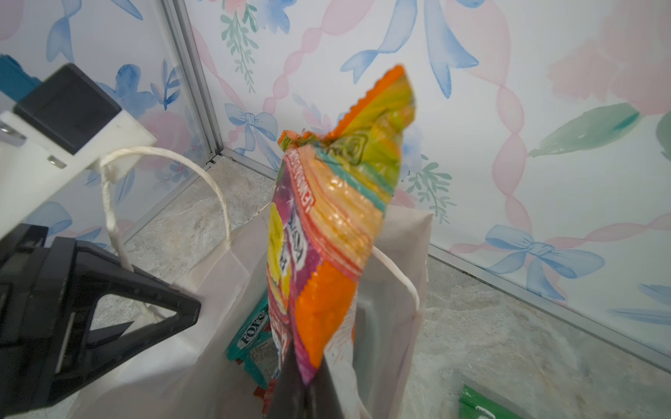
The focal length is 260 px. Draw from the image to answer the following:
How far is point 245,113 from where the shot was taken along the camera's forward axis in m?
0.536

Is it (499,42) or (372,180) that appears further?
(499,42)

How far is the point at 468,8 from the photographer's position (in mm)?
294

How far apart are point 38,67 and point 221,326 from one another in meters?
0.428

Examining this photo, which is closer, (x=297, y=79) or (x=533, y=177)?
(x=533, y=177)

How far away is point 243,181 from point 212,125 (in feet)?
0.542

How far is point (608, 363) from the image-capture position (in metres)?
0.433

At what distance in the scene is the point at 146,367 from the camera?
0.153 m

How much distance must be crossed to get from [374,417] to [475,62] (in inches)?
14.10

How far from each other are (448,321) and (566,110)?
0.308m

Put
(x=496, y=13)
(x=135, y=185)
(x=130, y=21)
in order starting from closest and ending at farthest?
(x=496, y=13)
(x=130, y=21)
(x=135, y=185)

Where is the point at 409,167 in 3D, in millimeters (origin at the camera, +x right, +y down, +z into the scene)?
(122, -67, 453)

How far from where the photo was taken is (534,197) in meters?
0.399

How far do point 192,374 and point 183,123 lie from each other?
0.531m

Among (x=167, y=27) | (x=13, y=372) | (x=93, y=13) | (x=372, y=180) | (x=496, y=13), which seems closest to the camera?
(x=372, y=180)

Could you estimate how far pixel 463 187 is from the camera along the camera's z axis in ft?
1.424

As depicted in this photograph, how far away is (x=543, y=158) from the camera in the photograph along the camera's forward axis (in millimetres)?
361

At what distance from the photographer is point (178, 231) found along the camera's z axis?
0.470 metres

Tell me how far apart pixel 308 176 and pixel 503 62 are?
34.0cm

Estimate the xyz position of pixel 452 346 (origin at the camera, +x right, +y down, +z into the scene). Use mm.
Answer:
(174, 196, 415)

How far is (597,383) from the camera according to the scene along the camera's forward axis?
415 mm

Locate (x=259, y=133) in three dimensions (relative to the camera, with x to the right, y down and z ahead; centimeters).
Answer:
(-17.4, -16.0, 55.7)

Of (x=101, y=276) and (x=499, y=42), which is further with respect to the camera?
(x=499, y=42)
